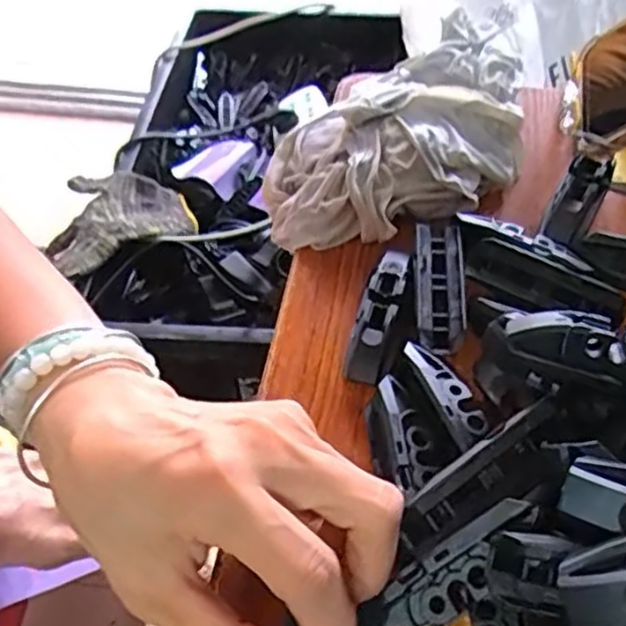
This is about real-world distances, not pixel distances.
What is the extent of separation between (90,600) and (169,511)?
71.5 cm

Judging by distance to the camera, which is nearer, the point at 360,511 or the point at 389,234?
the point at 360,511

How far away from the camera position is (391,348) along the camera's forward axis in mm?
291

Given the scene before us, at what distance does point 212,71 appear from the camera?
102.7 cm

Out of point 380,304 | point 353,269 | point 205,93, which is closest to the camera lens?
point 380,304

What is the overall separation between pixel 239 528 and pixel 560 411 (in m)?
0.120

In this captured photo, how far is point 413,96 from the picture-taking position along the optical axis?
36.3 centimetres

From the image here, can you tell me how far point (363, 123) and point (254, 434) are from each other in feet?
0.653

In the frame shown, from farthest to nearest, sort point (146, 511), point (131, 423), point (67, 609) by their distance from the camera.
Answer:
point (67, 609)
point (131, 423)
point (146, 511)

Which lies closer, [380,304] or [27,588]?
[380,304]

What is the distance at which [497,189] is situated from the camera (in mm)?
361

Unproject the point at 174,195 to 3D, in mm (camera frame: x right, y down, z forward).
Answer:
(-159, -137, 826)

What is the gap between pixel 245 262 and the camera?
768 millimetres

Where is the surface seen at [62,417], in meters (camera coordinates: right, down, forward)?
(-0.087, 0.036, 0.252)

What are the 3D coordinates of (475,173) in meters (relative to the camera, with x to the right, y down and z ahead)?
(0.082, -0.070, 0.347)

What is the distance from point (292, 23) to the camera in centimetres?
104.0

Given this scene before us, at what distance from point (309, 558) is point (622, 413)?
0.120 metres

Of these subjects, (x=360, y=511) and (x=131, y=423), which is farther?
(x=131, y=423)

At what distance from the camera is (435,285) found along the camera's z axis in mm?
312

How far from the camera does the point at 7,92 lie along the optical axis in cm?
139.6

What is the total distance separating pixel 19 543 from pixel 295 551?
33.6cm

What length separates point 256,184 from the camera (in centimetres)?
83.2

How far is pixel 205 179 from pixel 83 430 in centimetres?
65.8
